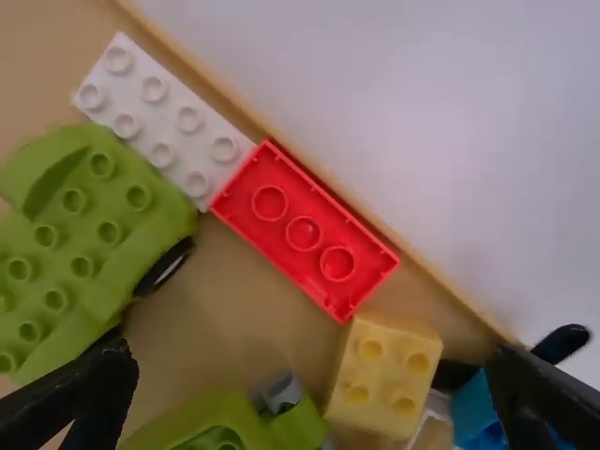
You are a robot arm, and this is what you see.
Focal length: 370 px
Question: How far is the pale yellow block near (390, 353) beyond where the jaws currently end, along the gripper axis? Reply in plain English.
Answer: The along-axis distance from the fingertips to the pale yellow block near (390, 353) works out to 25 millimetres.

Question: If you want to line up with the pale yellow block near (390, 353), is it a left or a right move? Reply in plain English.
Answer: The pale yellow block near (390, 353) is positioned to the gripper's right.

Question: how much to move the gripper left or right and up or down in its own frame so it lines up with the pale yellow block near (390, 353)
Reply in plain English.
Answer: The alignment correction needed for the pale yellow block near (390, 353) in the end effector's frame is 28 millimetres right and 23 millimetres down.

